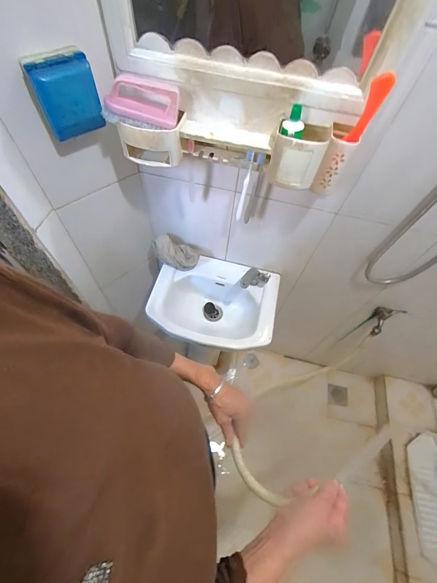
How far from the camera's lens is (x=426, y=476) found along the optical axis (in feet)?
3.625

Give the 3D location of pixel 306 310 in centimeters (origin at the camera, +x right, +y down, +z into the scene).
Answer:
(35.4, 7.8, 107.4)

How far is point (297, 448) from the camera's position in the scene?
3.588ft

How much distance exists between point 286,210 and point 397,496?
1233 millimetres

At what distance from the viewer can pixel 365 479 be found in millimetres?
1137

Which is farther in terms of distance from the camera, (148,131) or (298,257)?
(298,257)

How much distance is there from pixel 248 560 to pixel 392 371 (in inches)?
47.80

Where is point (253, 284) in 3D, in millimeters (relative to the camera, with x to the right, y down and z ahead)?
(109, -21, 835)

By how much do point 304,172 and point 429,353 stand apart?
108.0 centimetres

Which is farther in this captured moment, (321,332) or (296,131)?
(321,332)

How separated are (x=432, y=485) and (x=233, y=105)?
153.3cm

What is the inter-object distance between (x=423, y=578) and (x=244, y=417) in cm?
112.6

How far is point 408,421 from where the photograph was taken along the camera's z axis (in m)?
1.214

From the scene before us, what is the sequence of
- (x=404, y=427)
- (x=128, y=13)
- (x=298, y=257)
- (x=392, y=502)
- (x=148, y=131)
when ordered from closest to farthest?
(x=128, y=13) → (x=148, y=131) → (x=298, y=257) → (x=392, y=502) → (x=404, y=427)

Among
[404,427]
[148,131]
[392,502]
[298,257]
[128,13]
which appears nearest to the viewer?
[128,13]

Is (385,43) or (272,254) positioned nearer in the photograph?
(385,43)

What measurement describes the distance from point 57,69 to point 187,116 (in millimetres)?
224

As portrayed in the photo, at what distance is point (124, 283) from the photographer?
36.31 inches

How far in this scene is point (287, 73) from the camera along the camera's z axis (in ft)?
1.461

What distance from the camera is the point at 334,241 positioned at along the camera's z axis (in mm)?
728

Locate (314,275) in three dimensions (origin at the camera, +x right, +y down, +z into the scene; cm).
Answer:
(31.0, -5.3, 86.3)

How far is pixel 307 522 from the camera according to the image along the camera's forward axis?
0.371 m

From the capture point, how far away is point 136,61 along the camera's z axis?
481mm
